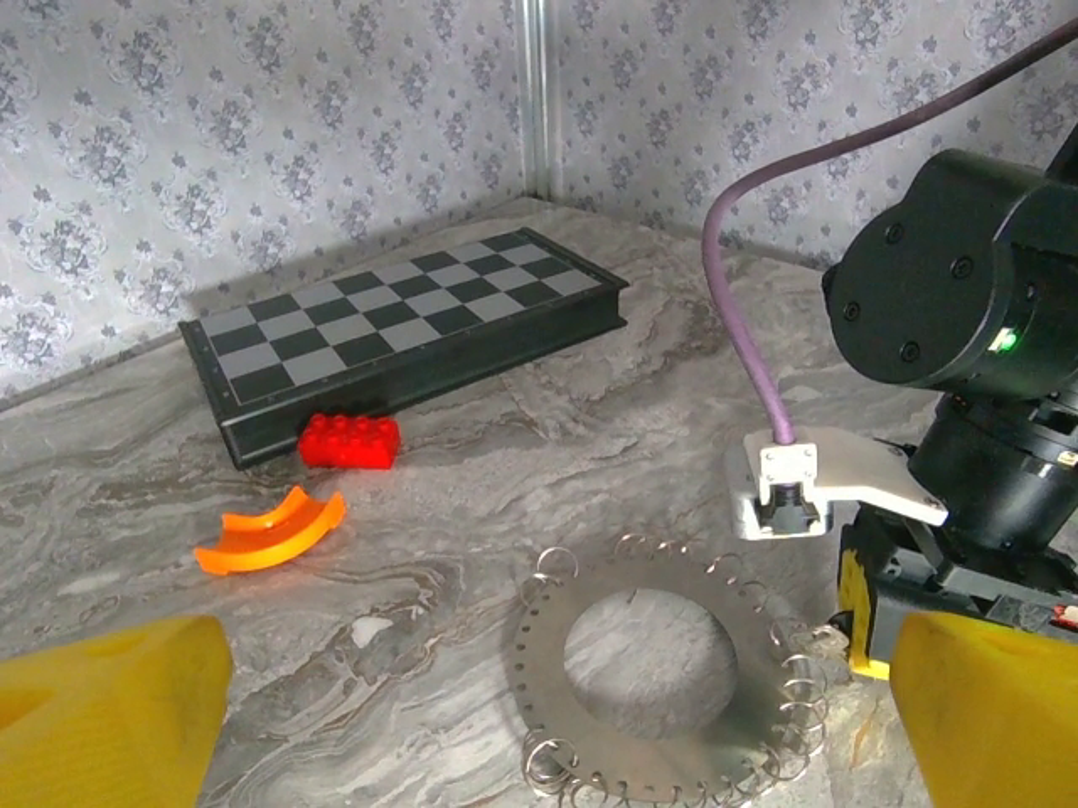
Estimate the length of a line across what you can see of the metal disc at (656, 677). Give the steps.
Actual size ~ 13.7 cm
Edges: (511, 677), (787, 677)
Size in pixels = 787 - 511 = 276 px
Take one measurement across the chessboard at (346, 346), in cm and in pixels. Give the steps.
Actual size ~ 35.0 cm
Edges: (207, 397), (584, 260)
Size in pixels = sqrt((584 - 207)**2 + (397 - 260)**2) = 401 px
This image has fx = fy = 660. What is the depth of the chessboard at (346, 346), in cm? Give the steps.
Distance = focal length * actual size / size in pixels = 660 * 35.0 / 401 = 57.6 cm
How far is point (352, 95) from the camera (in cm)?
72.3
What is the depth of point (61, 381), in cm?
60.2
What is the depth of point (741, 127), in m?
0.770
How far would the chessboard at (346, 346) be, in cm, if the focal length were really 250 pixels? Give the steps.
Distance = focal length * actual size / size in pixels = 250 * 35.0 / 401 = 21.8 cm
